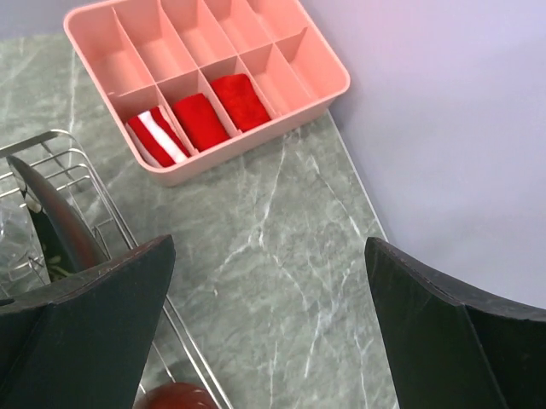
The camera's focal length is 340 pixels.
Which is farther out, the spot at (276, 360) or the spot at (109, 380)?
the spot at (276, 360)
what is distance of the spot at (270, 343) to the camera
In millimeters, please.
426 mm
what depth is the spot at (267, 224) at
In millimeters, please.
470 mm
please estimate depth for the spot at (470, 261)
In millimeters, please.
420 mm
